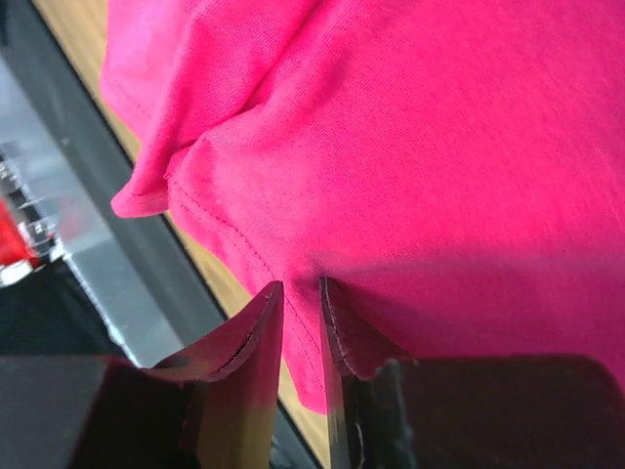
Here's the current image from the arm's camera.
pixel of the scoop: no scoop in view
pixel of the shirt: (439, 148)
